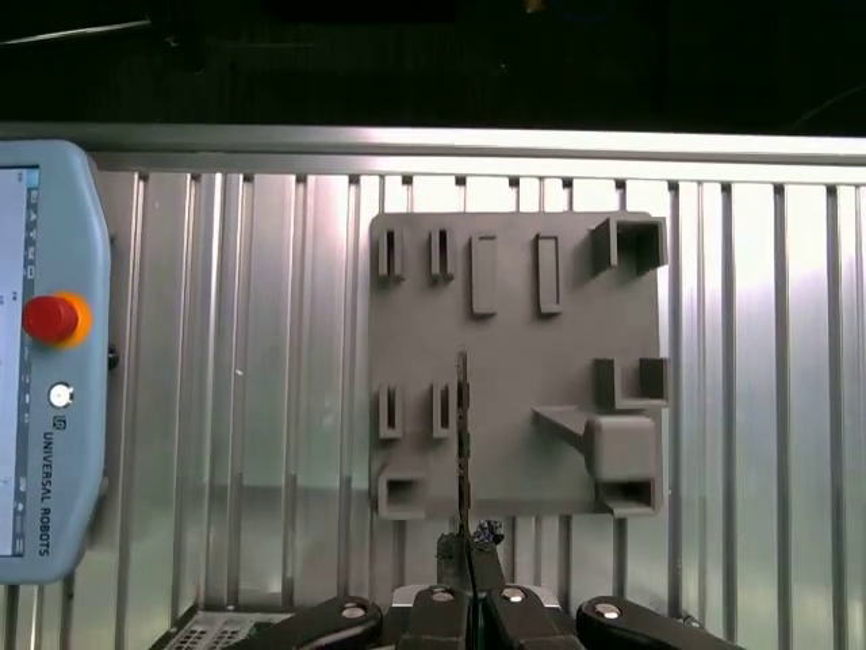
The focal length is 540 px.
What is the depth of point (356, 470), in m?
0.385
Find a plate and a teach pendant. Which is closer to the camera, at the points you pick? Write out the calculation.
Plate: pixel (541, 367), depth: about 38.2 cm
Teach pendant: pixel (41, 448), depth: about 34.6 cm
Comparison: 34.6 < 38.2
Closer to the camera: teach pendant
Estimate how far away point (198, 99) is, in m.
1.166
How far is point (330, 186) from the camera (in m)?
0.395
